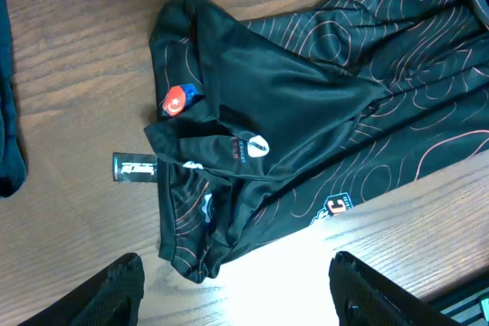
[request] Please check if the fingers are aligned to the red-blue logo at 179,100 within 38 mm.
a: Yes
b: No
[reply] b
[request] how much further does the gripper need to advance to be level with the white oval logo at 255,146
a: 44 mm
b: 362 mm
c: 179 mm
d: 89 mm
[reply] c
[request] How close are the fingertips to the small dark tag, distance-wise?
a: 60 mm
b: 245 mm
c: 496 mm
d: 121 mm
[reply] b
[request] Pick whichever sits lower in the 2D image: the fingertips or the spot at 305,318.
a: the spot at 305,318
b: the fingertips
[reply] a
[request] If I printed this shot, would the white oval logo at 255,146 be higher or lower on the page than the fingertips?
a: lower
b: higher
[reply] b
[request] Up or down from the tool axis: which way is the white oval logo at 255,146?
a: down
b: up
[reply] a
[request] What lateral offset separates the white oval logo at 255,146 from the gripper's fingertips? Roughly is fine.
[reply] 17 mm right
